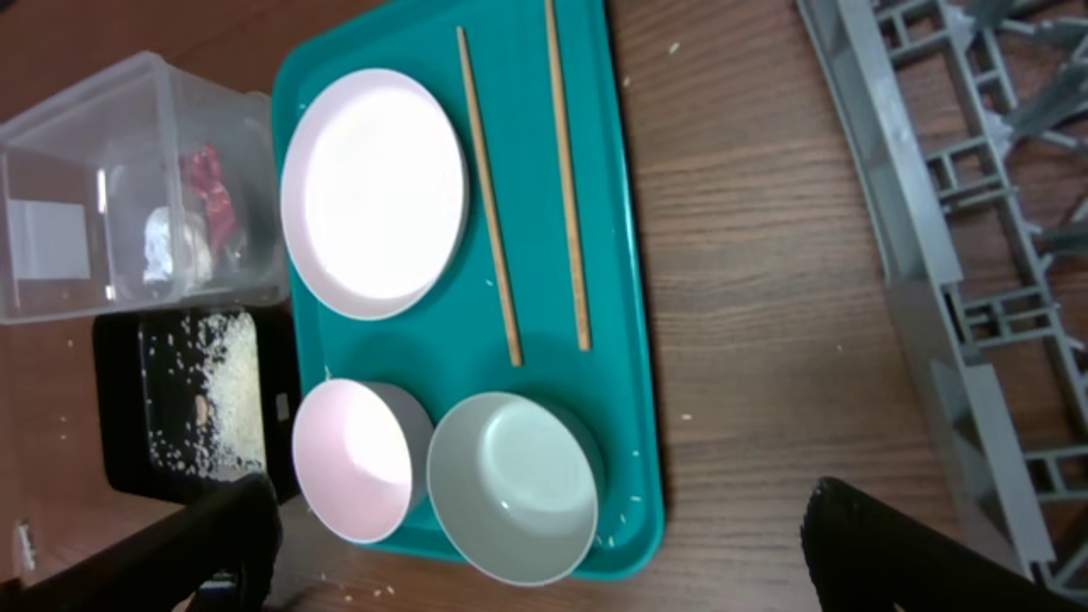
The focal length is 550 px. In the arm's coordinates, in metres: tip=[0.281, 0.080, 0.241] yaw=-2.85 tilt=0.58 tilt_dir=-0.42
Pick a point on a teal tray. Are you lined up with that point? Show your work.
Teal tray: at (432, 351)
Spot straight below the gripper: (733, 339)
Error right in the picture ~ -0.218 m
Error up in the picture ~ -0.022 m
Picture right, in the arm's axes = (cos(yaw), sin(yaw)) = (cos(-2.85), sin(-2.85)) = (-0.958, -0.287)
Picture up, in the arm's axes = (-sin(yaw), cos(yaw)) = (0.287, -0.958)
Move = error right * picture right + error up * picture up = -0.218 * (-0.958, -0.287) + (-0.022) * (0.287, -0.958) = (0.203, 0.084) m
Goal = tip + move = (0.281, 0.080) + (0.203, 0.084) = (0.484, 0.164) m
Length of the move = sqrt(0.203**2 + 0.084**2) = 0.220 m
Lined up (within 0.02 m)? 0.220 >= 0.02, so no
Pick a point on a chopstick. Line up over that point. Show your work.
Chopstick: at (463, 41)
Spot straight below the gripper: (733, 339)
Error right in the picture ~ -0.188 m
Error up in the picture ~ 0.202 m
Picture right, in the arm's axes = (cos(yaw), sin(yaw)) = (cos(-2.85), sin(-2.85)) = (-0.958, -0.287)
Picture up, in the arm's axes = (-sin(yaw), cos(yaw)) = (0.287, -0.958)
Move = error right * picture right + error up * picture up = -0.188 * (-0.958, -0.287) + 0.202 * (0.287, -0.958) = (0.238, -0.140) m
Goal = tip + move = (0.281, 0.080) + (0.238, -0.140) = (0.519, -0.060) m
Length of the move = sqrt(0.238**2 + (-0.140)**2) = 0.276 m
Already lined up (within 0.02 m)? 0.276 >= 0.02, so no
